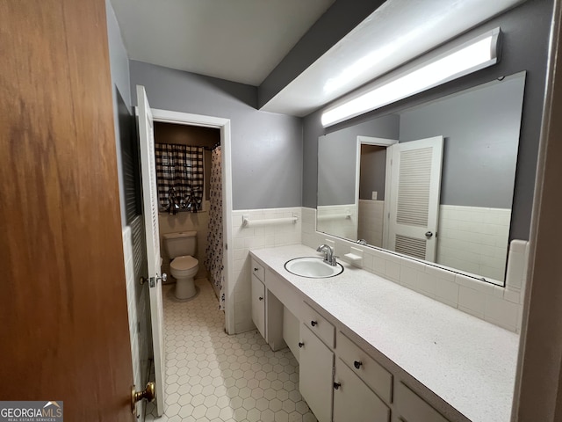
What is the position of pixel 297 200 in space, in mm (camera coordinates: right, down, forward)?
(167, -113, 2305)

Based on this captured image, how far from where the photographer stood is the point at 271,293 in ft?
5.95

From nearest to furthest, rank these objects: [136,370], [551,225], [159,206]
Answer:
[551,225]
[136,370]
[159,206]

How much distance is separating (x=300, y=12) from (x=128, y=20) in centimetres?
94

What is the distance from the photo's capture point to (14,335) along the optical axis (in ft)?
0.85

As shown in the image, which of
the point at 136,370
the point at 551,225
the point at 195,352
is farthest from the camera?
the point at 195,352

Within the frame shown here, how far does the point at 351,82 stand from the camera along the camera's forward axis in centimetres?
147

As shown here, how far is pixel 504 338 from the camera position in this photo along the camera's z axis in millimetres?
882

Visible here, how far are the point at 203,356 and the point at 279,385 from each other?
686 mm

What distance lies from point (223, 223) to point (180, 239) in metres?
1.41

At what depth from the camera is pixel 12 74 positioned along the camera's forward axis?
0.27 meters

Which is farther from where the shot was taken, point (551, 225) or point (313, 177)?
point (313, 177)

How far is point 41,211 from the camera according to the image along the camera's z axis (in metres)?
0.31

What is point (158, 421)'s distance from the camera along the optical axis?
53.4 inches

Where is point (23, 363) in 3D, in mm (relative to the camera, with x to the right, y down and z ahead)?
(-308, 182, 268)

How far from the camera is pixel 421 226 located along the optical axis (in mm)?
1298

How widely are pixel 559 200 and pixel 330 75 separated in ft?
4.57

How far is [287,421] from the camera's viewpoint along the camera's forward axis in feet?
4.41

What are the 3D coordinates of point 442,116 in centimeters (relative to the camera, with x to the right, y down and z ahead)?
(83, -49, 116)

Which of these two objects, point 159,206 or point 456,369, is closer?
point 456,369

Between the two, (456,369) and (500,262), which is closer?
(456,369)

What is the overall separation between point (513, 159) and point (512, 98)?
25cm

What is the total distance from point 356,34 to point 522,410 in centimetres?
128
